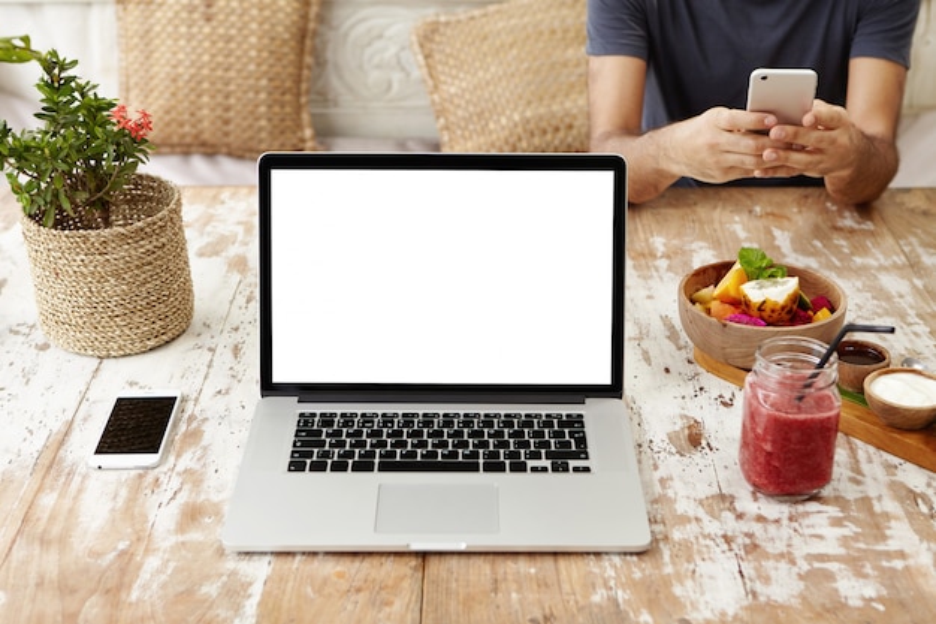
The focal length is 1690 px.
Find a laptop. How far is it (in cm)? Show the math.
Pixel: (441, 356)
Endpoints: (420, 548), (459, 156)
Apparent size = √((459 − 420)² + (548 − 156)²) = 394 px
True size ≈ 37.8 cm
Distance = focal length × true size ÷ apparent size = 1690 × 37.8 ÷ 394 = 162.1 cm
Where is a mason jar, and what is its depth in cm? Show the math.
Pixel: (790, 418)
Endpoints: (785, 499), (796, 337)
Apparent size = √((796 − 785)² + (499 − 337)²) = 162 px
True size ≈ 14.4 cm
Distance = focal length × true size ÷ apparent size = 1690 × 14.4 ÷ 162 = 150.2 cm
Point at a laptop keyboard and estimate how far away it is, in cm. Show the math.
Pixel: (438, 442)
Endpoints: (295, 442), (585, 445)
Apparent size = √((585 − 295)² + (445 − 442)²) = 290 px
True size ≈ 27.0 cm
Distance = focal length × true size ÷ apparent size = 1690 × 27.0 ÷ 290 = 157.3 cm
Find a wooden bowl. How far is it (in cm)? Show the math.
Pixel: (749, 335)
Endpoints: (681, 322), (845, 309)
Apparent size = √((845 − 681)² + (322 − 309)²) = 165 px
True size ≈ 16.6 cm
Distance = focal length × true size ÷ apparent size = 1690 × 16.6 ÷ 165 = 170.0 cm
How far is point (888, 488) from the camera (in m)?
1.531
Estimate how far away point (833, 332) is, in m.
1.668
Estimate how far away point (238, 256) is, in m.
2.024
